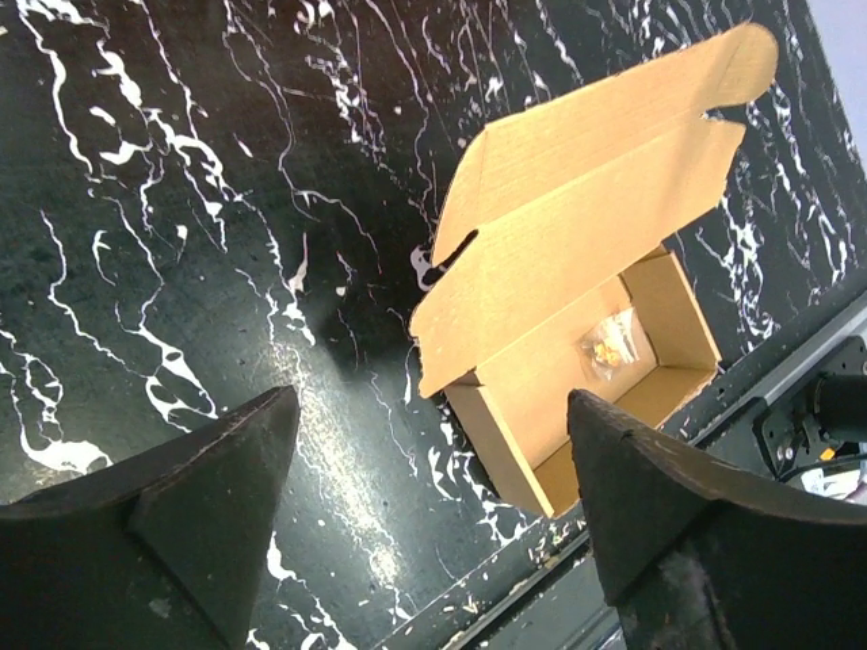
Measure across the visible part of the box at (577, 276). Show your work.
Actual size: about 23.1 cm
Edge pixels: (532, 509), (616, 77)
Size in the image = sqrt((616 - 532)^2 + (509 - 77)^2) = 440 px
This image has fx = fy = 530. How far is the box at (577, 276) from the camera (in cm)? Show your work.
Depth = focal length * actual size / size in the image = 530 * 23.1 / 440 = 27.8 cm
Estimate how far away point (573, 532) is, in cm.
39.2
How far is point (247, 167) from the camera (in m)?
0.296
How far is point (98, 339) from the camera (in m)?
0.257
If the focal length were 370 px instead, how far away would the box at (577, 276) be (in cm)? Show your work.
Depth = focal length * actual size / size in the image = 370 * 23.1 / 440 = 19.4 cm
